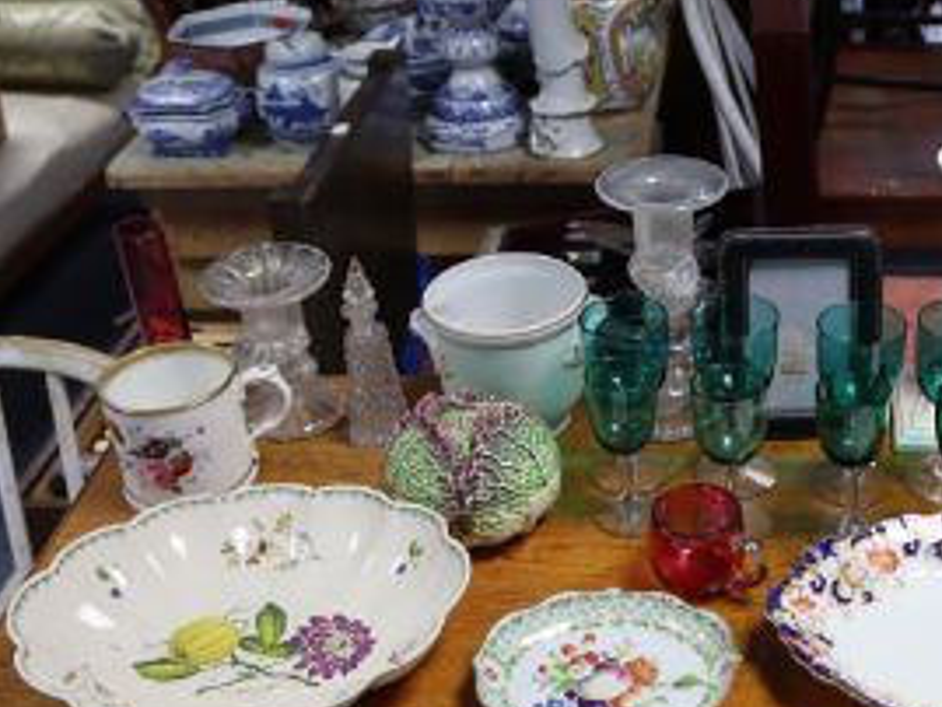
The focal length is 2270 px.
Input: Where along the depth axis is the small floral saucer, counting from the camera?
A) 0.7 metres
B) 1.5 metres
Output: B
